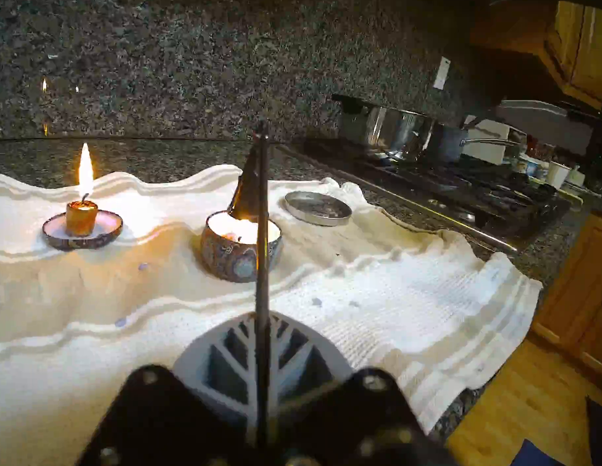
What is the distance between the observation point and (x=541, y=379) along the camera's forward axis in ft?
5.065

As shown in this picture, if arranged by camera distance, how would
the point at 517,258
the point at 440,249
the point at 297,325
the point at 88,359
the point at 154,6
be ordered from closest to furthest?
1. the point at 297,325
2. the point at 88,359
3. the point at 440,249
4. the point at 517,258
5. the point at 154,6

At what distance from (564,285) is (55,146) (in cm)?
227.9

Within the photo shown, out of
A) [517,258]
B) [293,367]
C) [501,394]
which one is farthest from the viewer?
[501,394]

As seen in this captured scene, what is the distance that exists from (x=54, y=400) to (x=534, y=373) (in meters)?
2.100

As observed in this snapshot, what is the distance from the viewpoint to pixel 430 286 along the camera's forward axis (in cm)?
28.6

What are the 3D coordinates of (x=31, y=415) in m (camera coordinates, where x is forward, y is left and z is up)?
(0.104, 0.109, -0.077)

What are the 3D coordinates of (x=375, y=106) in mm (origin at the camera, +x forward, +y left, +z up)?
(609, -146, 241)

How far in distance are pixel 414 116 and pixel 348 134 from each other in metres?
0.134

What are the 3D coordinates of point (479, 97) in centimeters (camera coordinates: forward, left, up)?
(142.7, -82.8, 61.7)

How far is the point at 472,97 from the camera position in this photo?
138.5 cm

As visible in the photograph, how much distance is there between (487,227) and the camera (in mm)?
481

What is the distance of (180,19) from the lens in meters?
0.512

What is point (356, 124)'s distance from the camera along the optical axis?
0.649 metres

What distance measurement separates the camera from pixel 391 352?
17.6cm

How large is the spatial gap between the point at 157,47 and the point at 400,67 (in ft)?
2.465

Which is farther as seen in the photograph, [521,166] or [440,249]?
[521,166]

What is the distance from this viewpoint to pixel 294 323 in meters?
0.112

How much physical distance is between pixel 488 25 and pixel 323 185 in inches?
46.10

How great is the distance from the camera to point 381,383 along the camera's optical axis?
0.078 meters

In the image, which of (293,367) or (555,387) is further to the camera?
(555,387)

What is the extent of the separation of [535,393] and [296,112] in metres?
1.722
